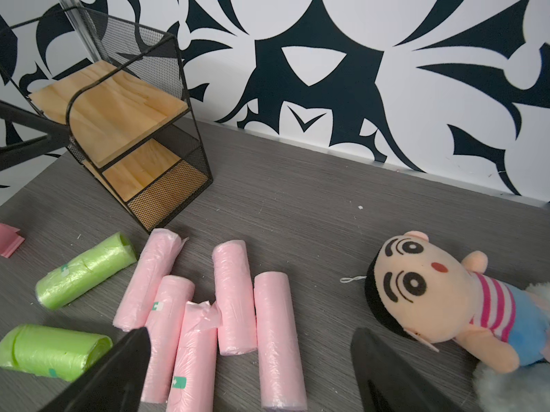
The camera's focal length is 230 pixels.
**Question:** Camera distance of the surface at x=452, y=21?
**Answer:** Roughly 33.8 centimetres.

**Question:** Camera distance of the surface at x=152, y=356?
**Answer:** Roughly 26.4 centimetres.

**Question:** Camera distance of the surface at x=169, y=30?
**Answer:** Roughly 49.0 centimetres.

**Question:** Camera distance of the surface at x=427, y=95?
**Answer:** Roughly 40.8 centimetres.

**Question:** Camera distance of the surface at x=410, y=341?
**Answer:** Roughly 31.0 centimetres.

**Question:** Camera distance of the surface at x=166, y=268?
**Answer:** Roughly 34.0 centimetres.

